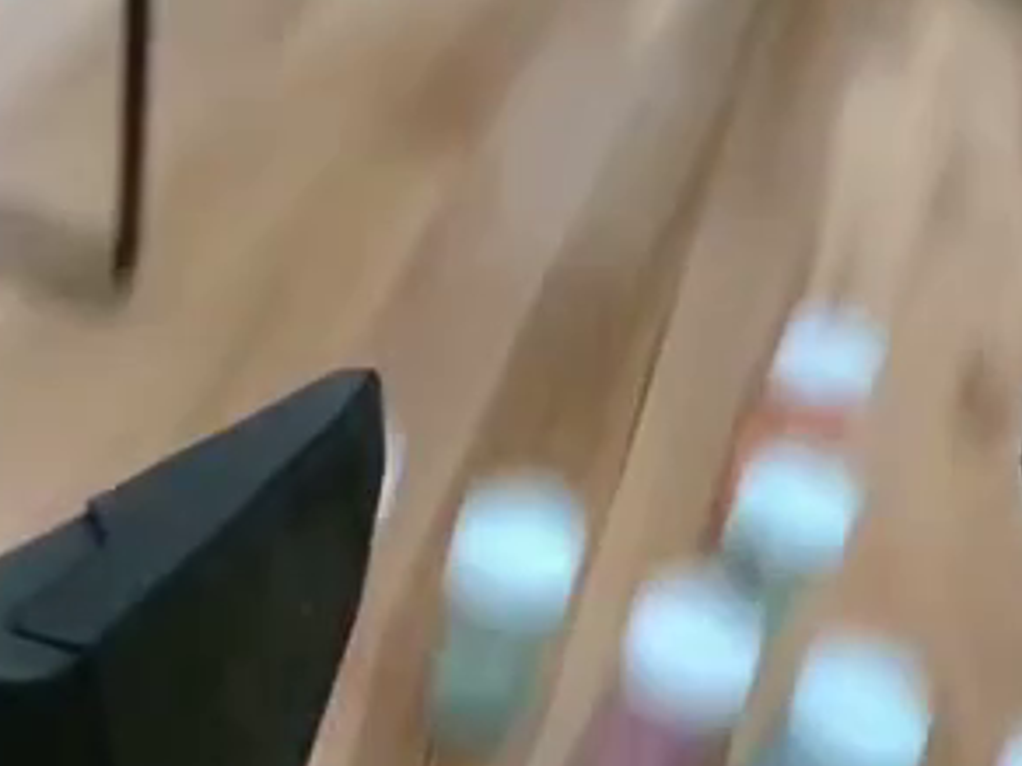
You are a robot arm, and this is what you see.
Input: Width of the white cap at (x=694, y=624) please. (Unit: mm) No need to be exact.
Output: 26 mm
Input: Report the depth value at the white cap at (x=694, y=624). (Unit: mm) No need to be exact.
Output: 223 mm
